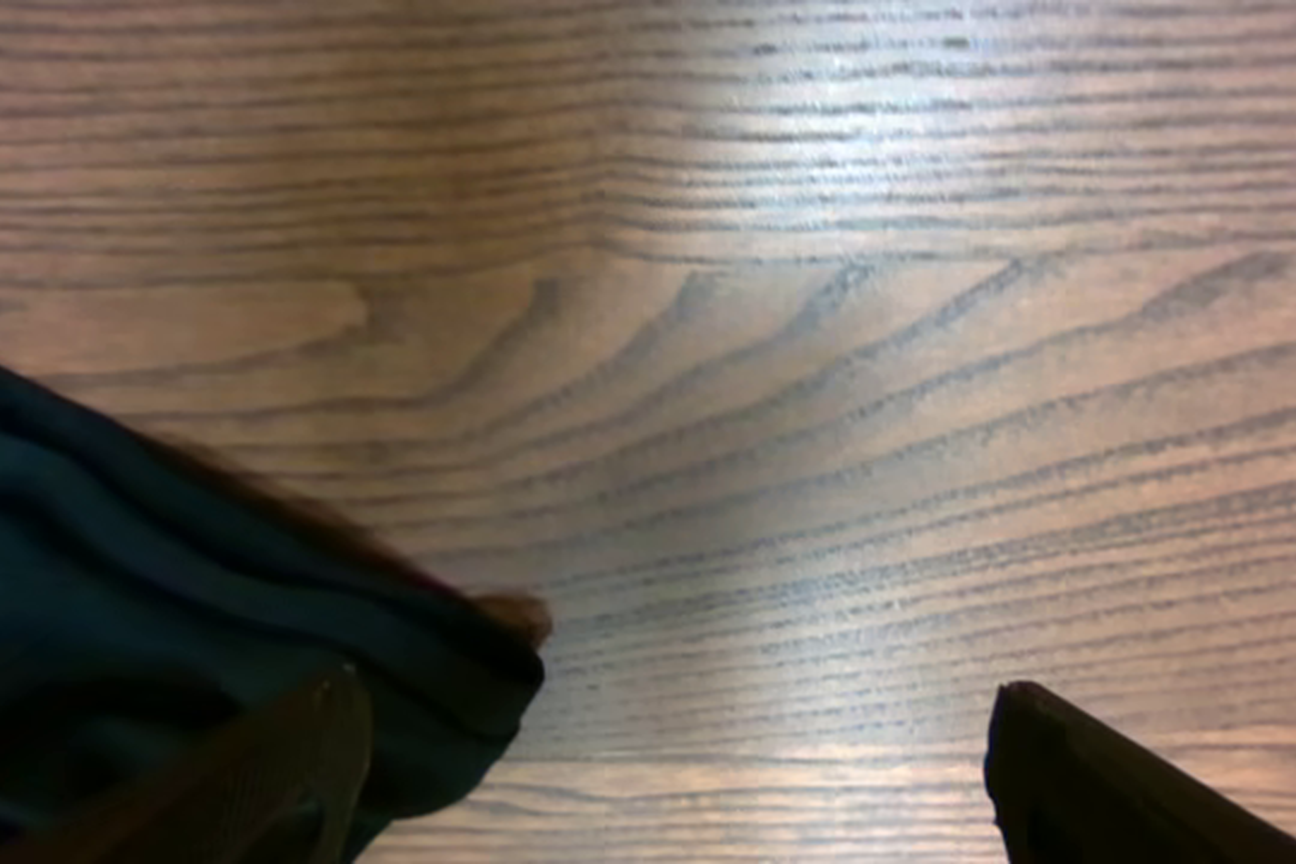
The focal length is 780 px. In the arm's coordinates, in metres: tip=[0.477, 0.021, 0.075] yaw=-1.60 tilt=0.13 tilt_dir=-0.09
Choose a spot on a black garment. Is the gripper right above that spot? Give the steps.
Black garment: pixel (130, 603)
Spot straight below the gripper: (677, 472)
Gap right in the picture ≈ -0.119 m
Gap up in the picture ≈ -0.028 m
Picture right, in the arm's axes = (cos(yaw), sin(yaw)) = (cos(-1.60), sin(-1.60)) = (-0.029, -1.000)
Picture up, in the arm's axes = (-sin(yaw), cos(yaw)) = (1.000, -0.029)
Move = gap right · picture right + gap up · picture up = -0.119 · (-0.029, -1.000) + (-0.028) · (1.000, -0.029) = (-0.025, 0.120) m
Target = tip + move = (0.477, 0.021) + (-0.025, 0.120) = (0.452, 0.141) m
Distance to move = √((-0.025)² + 0.120²) = 0.123 m
Lined up (within 0.02 m)? 0.123 ≥ 0.02, so no
